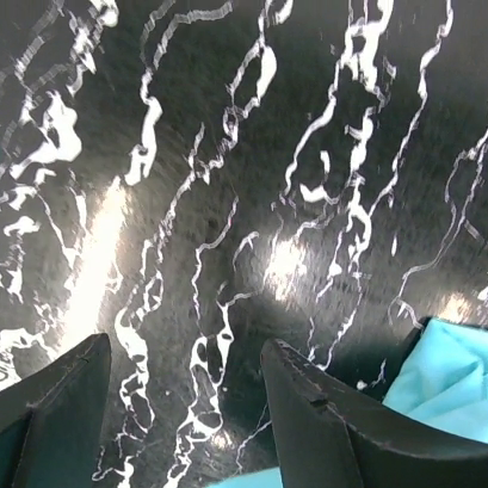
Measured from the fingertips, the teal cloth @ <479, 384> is 24.1 cm away.
